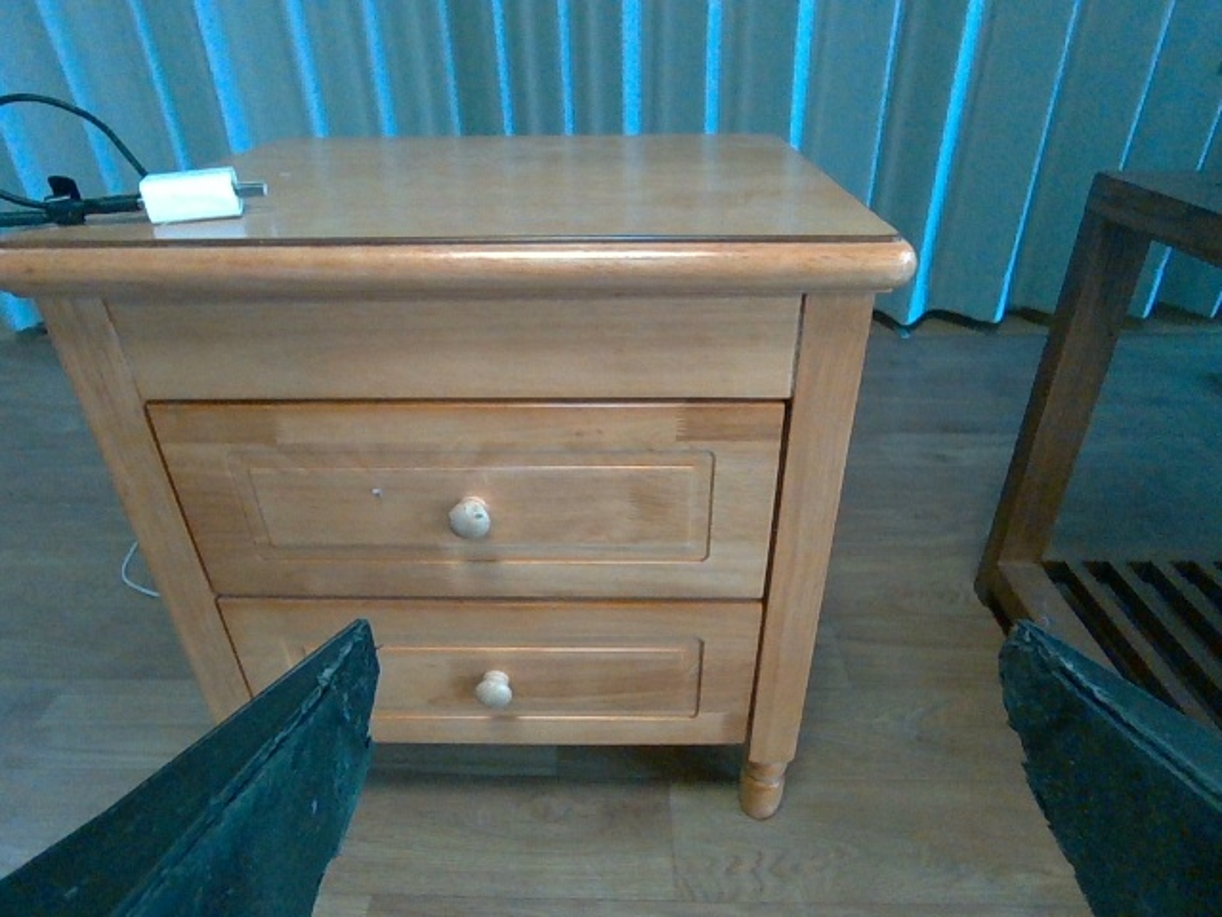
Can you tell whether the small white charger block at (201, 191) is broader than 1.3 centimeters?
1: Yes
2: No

1: Yes

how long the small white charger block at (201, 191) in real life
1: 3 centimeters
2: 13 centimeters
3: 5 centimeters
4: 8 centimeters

3: 5 centimeters

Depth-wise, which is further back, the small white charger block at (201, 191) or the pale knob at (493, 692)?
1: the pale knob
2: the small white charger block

1: the pale knob

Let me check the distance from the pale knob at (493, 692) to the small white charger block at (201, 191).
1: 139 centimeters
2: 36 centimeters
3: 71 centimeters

2: 36 centimeters

